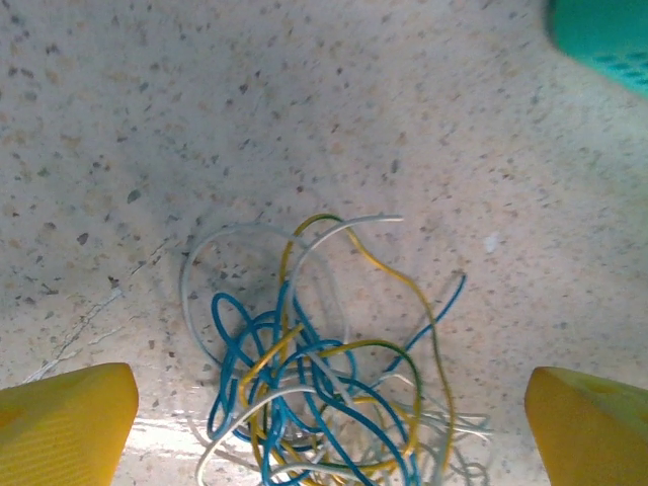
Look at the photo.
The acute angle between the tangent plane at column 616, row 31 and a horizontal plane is 80°.
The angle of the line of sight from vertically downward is 25°.
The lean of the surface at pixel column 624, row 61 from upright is 15°.
